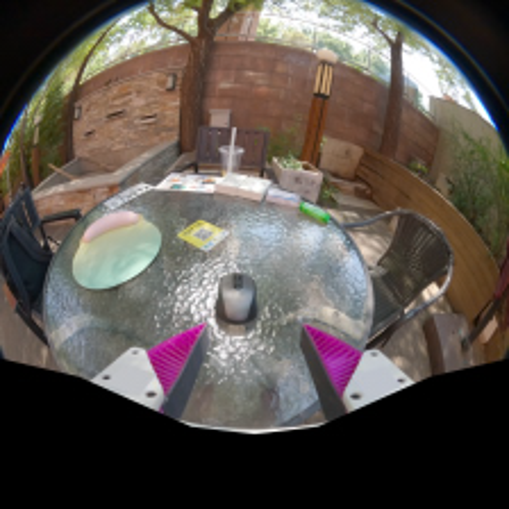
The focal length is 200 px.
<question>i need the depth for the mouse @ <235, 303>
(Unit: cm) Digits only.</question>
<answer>27.2</answer>
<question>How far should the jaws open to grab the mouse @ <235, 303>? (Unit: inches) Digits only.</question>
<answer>2.1</answer>
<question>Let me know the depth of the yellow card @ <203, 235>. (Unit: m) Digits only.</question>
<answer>0.425</answer>
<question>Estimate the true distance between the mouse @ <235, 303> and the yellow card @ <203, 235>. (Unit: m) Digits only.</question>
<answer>0.207</answer>
